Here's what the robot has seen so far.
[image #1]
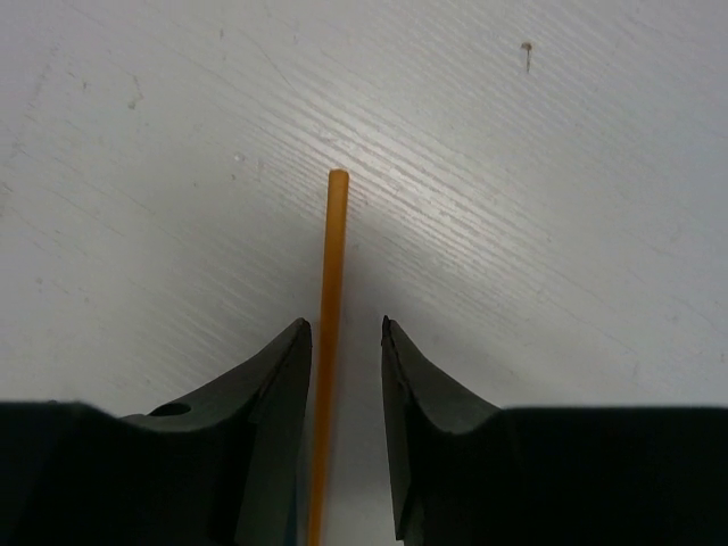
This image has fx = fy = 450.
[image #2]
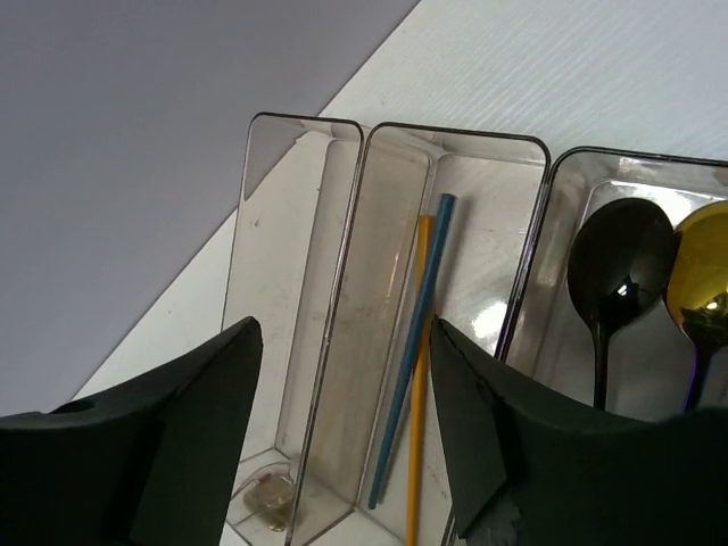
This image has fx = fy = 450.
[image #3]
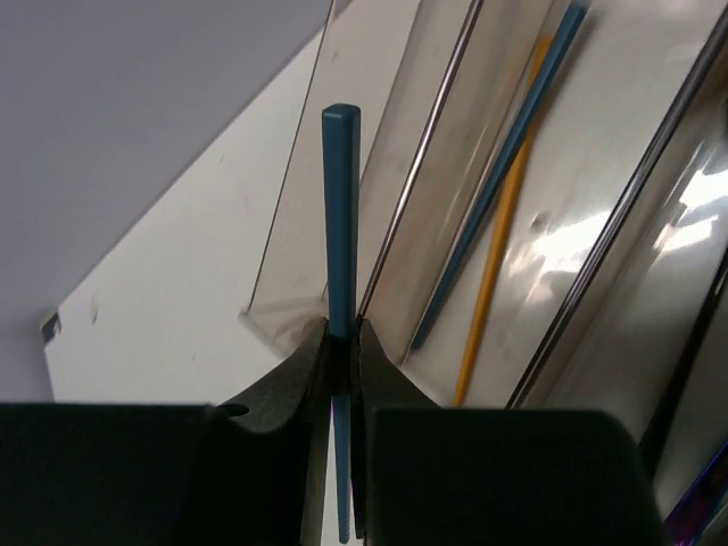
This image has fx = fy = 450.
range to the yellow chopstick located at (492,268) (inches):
8.9
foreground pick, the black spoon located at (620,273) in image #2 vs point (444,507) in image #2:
black spoon located at (620,273) in image #2
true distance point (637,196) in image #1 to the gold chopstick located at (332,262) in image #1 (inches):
4.5
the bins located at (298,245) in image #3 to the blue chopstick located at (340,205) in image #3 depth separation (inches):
7.1
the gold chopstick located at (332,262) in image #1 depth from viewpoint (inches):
6.4
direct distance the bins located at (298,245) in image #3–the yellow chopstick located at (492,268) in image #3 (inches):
4.7
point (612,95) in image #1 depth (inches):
6.2
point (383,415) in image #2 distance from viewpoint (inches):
10.3
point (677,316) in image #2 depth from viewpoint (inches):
6.4
